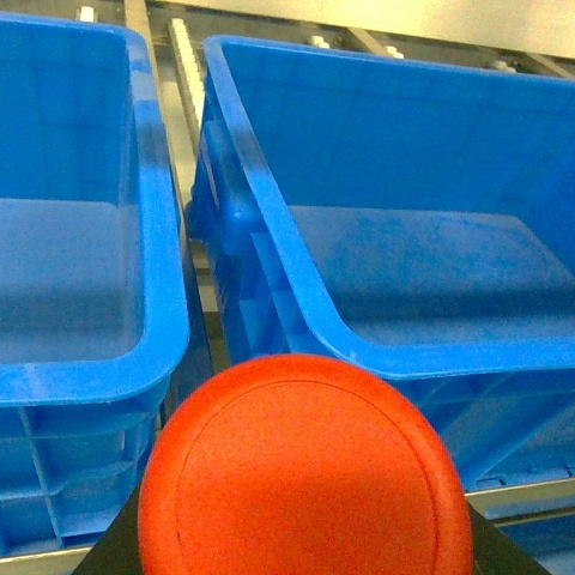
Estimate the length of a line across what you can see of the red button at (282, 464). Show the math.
Physical span ≈ 3.8 cm
Edges: (147, 464), (453, 464)
Apparent span = 453 - 147 = 306 px
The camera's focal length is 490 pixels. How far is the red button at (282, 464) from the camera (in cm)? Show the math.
Depth = focal length * physical span / apparent span = 490 * 3.8 / 306 = 6.1 cm
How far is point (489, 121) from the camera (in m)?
0.473
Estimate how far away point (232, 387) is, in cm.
7.0
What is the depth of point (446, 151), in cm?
49.3
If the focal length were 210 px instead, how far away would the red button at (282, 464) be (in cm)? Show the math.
Depth = focal length * physical span / apparent span = 210 * 3.8 / 306 = 2.6 cm
